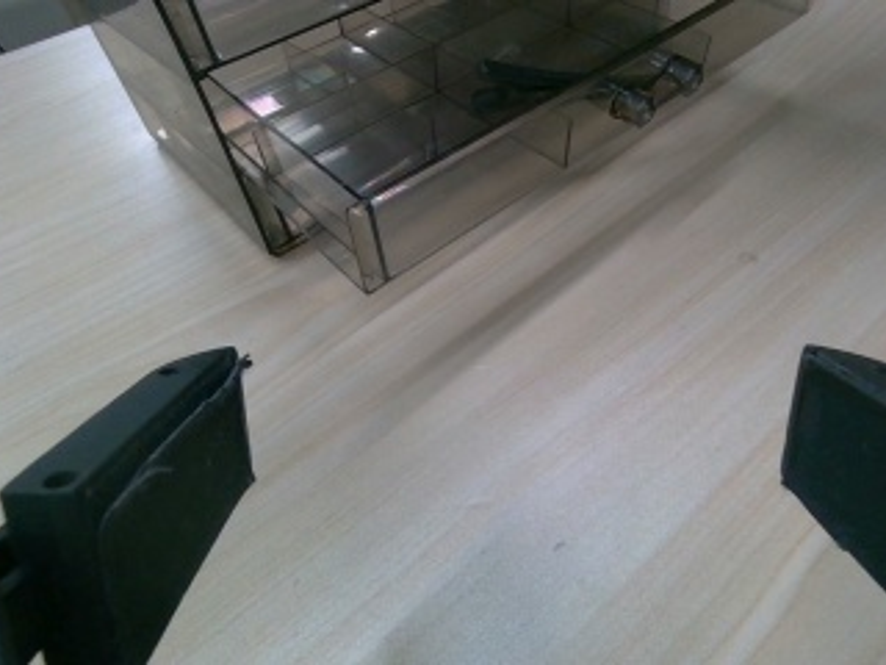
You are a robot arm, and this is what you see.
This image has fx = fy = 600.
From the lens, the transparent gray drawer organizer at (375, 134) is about 22.5 centimeters away.
